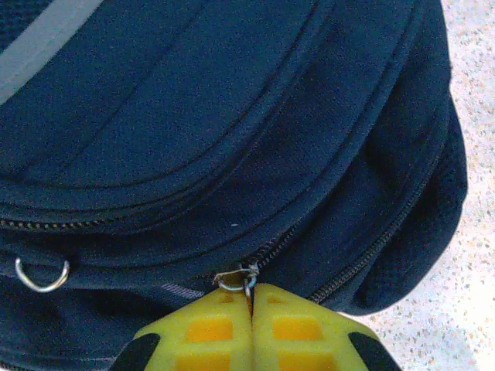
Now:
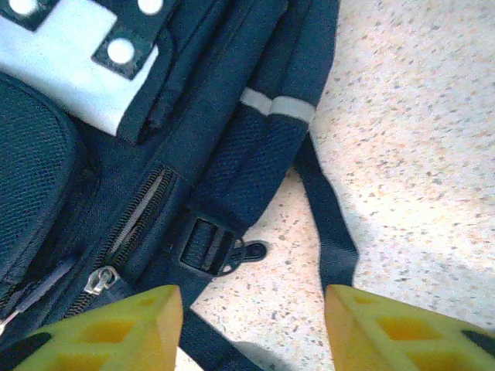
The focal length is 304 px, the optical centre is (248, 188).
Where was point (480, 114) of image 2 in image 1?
[459, 19]
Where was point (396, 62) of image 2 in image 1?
out of view
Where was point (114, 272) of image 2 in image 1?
moved
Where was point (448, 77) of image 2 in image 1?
out of view
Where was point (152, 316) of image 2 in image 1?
on the gripper
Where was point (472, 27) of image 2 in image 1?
out of view
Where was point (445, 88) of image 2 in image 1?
out of view
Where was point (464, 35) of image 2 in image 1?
out of view
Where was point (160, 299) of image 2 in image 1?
on the gripper
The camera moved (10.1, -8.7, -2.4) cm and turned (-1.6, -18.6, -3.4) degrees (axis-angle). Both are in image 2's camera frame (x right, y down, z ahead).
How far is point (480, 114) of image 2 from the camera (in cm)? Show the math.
In image 1: (459, 19)
Lens distortion: small
Corrected for the turn = (459, 19) rotated by (1.6, 18.6, 3.4) degrees = (681, -40)
Disparity in x = 681 - 480 = 201 px
Pixels from centre = 681 - 248 = 433 px
Depth = (focal length * move right - pixels from centre * move ahead) / disparity = (304 * 10.1 - 433 * (-2.4)) / 201 = (3070.4 - (-1039.2)) / 201 = 4109.6 / 201 = 20.4 cm
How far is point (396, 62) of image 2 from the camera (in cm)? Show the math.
In image 1: out of view, so can't triangulate
Estimated depth: about 22.2 cm
